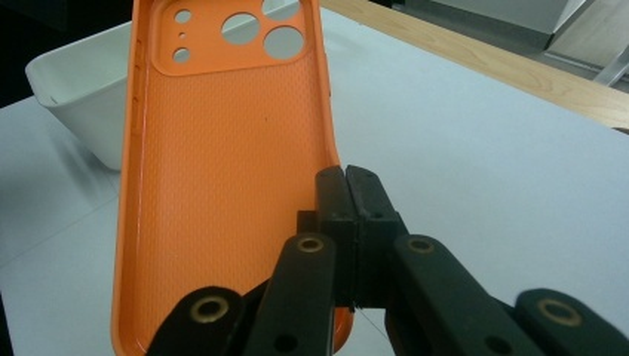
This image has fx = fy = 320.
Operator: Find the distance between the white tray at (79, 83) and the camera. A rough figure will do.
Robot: 13 inches.
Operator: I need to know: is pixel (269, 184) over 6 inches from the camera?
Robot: No.
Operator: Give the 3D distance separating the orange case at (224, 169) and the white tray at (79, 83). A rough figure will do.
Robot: 12 inches.
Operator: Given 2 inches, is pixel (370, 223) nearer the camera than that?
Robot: No.
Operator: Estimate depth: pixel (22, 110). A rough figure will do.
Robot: 16 inches.
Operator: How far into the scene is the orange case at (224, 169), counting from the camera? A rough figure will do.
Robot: 4 inches.
